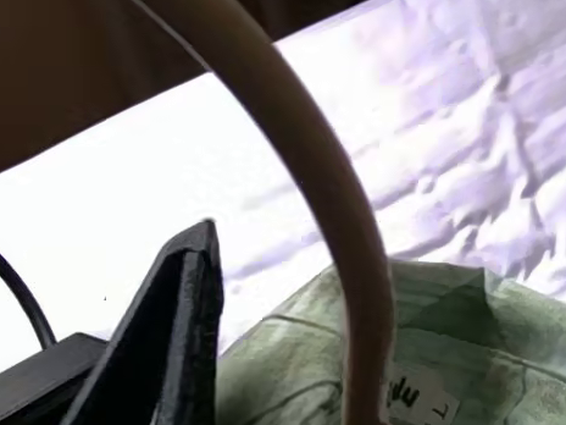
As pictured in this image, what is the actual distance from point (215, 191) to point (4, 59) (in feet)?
3.341

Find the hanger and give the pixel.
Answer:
(359, 319)

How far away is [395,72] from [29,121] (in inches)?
43.75

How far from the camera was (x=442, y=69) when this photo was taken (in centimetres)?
80.5

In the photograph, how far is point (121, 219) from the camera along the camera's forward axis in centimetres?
74.3

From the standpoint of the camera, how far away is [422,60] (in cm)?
81.6

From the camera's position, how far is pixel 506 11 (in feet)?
2.773

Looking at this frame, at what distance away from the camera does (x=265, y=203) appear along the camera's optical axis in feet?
2.400

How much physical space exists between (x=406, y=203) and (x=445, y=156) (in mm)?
65

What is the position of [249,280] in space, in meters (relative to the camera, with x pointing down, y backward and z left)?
(0.059, -0.682, 0.028)

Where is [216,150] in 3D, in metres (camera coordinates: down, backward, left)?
(-0.059, -0.778, 0.064)

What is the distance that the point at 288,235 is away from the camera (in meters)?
0.705

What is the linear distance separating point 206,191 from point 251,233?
0.069m

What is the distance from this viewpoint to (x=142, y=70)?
1.752 metres

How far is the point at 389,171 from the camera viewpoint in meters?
0.735
